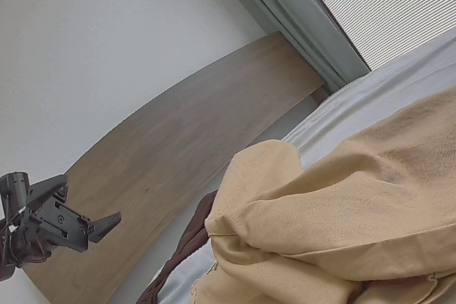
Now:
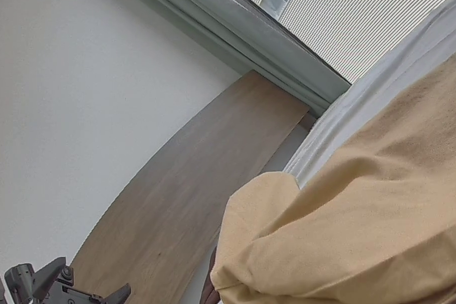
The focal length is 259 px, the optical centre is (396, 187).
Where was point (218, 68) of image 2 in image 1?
[245, 22]
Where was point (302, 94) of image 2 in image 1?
[321, 66]
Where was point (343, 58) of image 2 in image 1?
[367, 41]
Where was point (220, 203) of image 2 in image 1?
[218, 154]
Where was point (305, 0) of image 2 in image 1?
out of view
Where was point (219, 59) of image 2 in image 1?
[249, 12]
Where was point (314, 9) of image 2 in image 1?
out of view
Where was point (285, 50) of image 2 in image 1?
[315, 20]
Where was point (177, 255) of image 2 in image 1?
[164, 194]
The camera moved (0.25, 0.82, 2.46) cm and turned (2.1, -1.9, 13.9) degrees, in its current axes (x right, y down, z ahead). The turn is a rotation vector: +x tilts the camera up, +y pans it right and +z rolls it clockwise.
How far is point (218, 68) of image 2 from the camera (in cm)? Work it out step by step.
Same point in image 1: (245, 22)
Lens distortion: too large to triangulate
Depth ≈ 111.3 cm
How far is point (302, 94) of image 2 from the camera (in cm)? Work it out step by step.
Same point in image 1: (321, 66)
Lens distortion: too large to triangulate
Depth ≈ 124.7 cm
